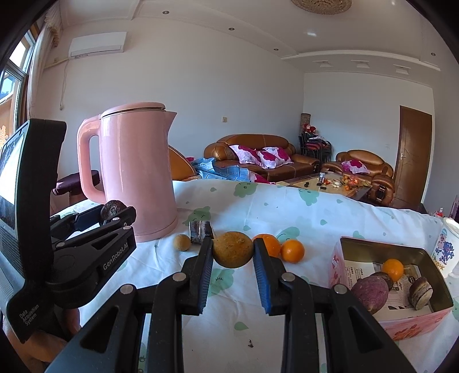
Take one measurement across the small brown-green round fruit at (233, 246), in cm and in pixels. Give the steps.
Actual span ≈ 2.4 cm
Edges: (233, 231), (233, 267)
Span in pixels = 267 - 231 = 36 px
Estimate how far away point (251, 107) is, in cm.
303.8
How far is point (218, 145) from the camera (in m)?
2.59
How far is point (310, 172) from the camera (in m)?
3.03
